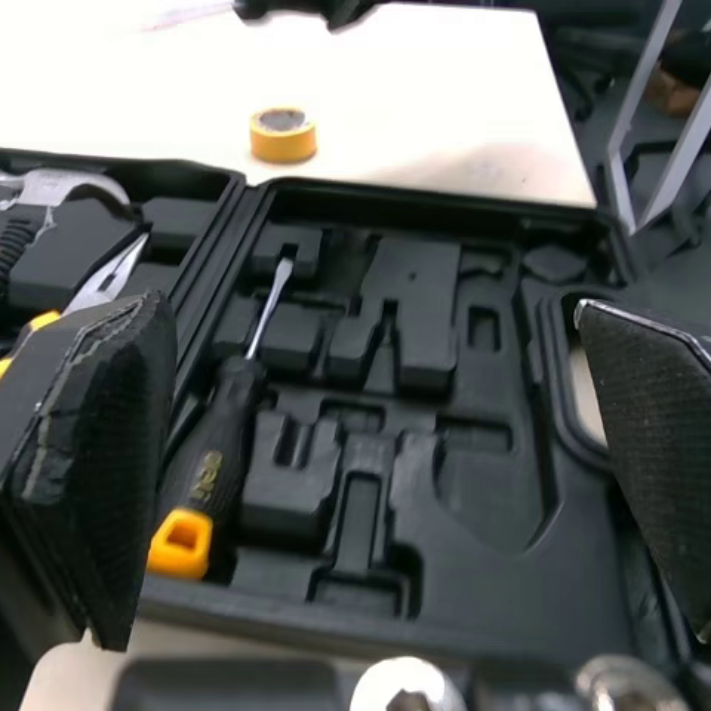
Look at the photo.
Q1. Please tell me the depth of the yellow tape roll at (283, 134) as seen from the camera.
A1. 38.9 cm

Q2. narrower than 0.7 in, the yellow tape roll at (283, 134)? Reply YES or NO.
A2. NO

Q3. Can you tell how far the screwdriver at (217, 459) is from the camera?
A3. 19.1 cm

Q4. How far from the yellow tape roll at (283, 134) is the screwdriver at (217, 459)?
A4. 26.9 cm

